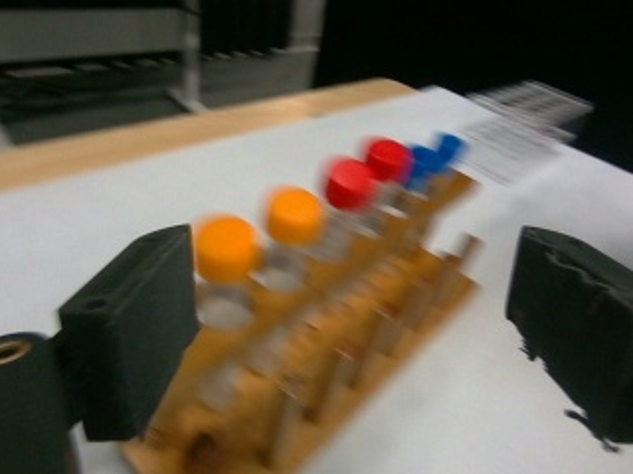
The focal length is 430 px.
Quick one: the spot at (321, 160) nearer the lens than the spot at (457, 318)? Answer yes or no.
No
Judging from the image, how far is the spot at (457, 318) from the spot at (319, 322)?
107 mm
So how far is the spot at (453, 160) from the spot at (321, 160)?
226 mm
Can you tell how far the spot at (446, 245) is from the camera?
367 mm
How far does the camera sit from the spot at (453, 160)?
234 mm
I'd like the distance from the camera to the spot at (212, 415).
195 mm
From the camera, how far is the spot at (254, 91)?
2163 mm
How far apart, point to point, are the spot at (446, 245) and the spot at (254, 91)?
1990 mm
